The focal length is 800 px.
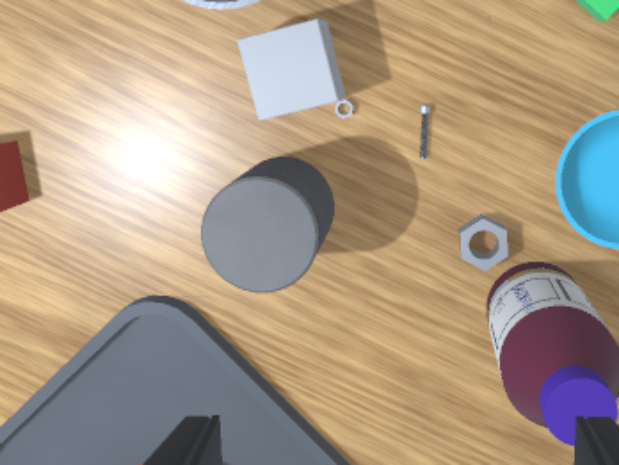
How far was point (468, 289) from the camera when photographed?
460 mm

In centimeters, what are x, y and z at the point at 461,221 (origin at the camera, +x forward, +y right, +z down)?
(45.2, 8.7, -0.6)

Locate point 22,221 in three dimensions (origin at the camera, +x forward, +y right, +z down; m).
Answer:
(0.487, -0.168, -0.007)

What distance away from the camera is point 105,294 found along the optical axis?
49.1cm

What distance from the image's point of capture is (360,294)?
47.0cm

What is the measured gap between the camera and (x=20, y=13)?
0.460 metres

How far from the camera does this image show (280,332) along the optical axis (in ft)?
1.579

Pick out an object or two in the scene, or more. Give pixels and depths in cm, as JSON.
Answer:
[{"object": "cylinder", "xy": [267, 225], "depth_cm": 38.9}, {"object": "nut", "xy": [490, 257], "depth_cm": 44.2}, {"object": "bolt", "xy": [424, 130], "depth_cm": 43.9}, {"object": "bottle", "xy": [552, 348], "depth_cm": 35.0}, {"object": "cube", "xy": [292, 68], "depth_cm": 40.4}]

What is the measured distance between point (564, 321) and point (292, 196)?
0.454 ft

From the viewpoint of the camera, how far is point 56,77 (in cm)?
46.5

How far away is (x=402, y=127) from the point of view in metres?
0.445

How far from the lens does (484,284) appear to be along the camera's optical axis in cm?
45.8
